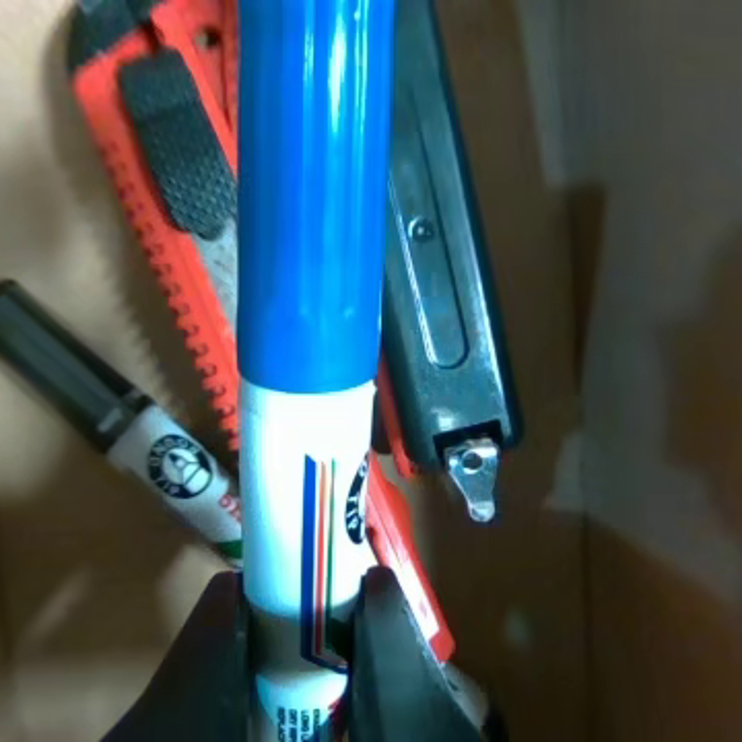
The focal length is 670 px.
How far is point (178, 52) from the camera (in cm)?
11.3
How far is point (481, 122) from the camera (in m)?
0.137
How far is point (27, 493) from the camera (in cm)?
14.7
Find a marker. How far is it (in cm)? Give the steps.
Position in the image: (124, 423)
Endpoints: (94, 446), (143, 392)
Span in pixels = √((143 − 94)² + (446 − 392)²) = 73 px
Real span ≈ 1.4 cm
Distance from the camera = focal length × real span / span in pixels = 670 × 1.4 / 73 = 12.8 cm
